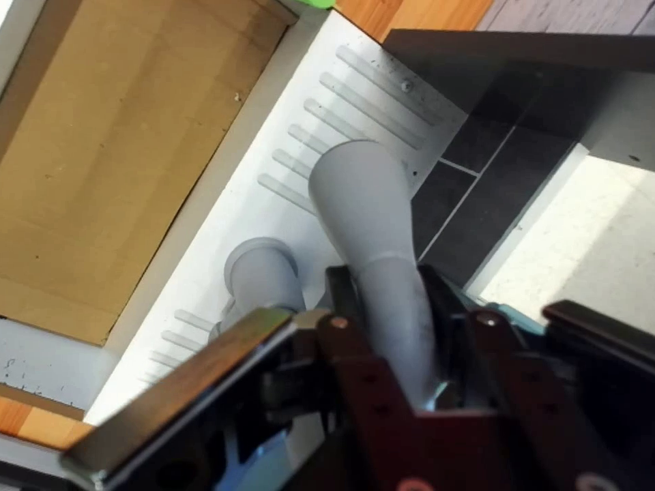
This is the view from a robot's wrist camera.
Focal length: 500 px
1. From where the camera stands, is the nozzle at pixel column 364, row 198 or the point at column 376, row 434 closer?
point at column 376, row 434
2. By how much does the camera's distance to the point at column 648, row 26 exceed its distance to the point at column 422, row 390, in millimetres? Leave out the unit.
69
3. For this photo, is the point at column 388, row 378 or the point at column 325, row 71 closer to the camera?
point at column 388, row 378
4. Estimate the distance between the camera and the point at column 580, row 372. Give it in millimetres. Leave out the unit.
126
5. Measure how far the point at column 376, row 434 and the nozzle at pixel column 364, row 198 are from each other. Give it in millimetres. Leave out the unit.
103
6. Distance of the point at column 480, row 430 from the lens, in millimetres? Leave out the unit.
91
